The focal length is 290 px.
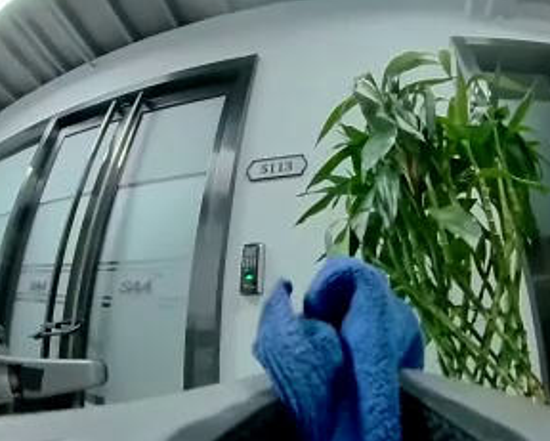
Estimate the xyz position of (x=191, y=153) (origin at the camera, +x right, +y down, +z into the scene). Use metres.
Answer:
(-0.435, -0.341, 1.518)

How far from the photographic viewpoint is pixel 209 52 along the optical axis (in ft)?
5.965

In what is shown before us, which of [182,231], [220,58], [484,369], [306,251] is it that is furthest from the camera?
[220,58]

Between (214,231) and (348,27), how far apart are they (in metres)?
1.431

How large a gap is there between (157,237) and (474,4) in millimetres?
2252

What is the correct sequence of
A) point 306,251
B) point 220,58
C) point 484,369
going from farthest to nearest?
point 220,58
point 306,251
point 484,369

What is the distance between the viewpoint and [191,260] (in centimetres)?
124.8

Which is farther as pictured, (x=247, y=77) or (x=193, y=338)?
(x=247, y=77)

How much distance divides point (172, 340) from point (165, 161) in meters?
0.908

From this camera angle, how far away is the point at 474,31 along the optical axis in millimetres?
1273

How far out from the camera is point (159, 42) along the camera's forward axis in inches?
83.54

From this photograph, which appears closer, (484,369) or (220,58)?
(484,369)

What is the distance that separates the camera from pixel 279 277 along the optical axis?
103.3cm

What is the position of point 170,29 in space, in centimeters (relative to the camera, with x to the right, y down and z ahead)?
(-92.6, -153.9, 219.1)

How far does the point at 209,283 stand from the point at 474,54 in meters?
1.759

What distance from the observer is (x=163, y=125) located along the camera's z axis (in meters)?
1.710

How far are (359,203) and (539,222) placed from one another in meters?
0.927

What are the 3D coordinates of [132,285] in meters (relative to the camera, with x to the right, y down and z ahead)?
(-0.665, 0.290, 1.329)

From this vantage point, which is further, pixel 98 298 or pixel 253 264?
pixel 98 298

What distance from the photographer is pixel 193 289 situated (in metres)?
1.132

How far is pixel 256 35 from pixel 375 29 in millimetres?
764

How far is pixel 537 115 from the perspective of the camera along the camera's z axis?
1013 mm

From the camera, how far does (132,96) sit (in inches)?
72.05
